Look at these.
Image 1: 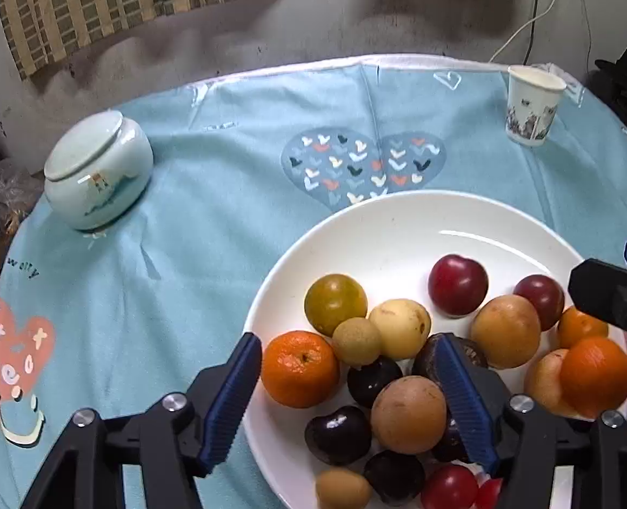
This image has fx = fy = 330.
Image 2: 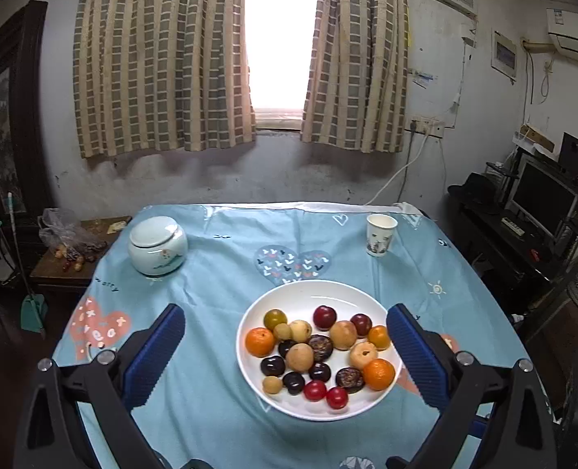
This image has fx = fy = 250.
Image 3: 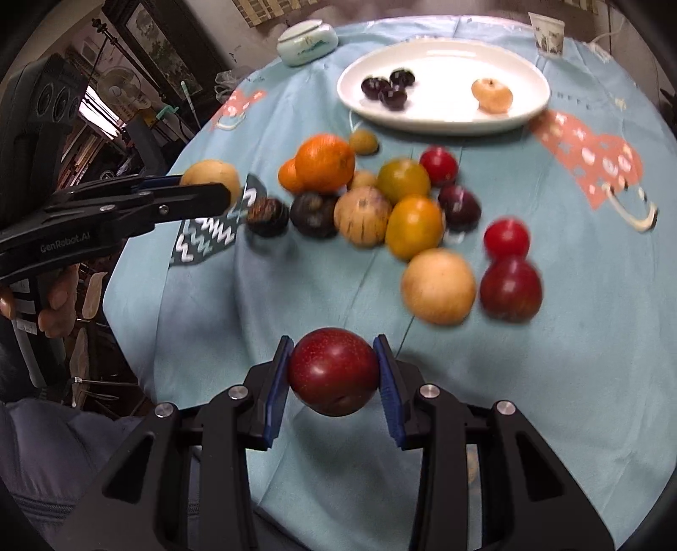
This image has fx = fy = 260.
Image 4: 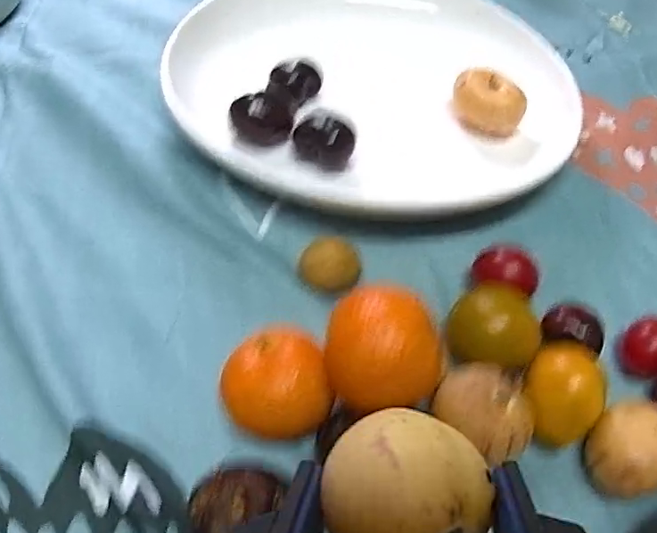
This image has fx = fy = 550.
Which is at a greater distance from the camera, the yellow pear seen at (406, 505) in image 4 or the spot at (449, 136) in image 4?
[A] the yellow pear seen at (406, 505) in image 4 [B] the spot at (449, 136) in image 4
[B]
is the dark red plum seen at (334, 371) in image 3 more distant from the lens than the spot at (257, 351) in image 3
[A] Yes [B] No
[B]
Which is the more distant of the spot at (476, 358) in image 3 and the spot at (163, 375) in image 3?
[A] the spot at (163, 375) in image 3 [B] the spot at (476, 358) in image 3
[A]
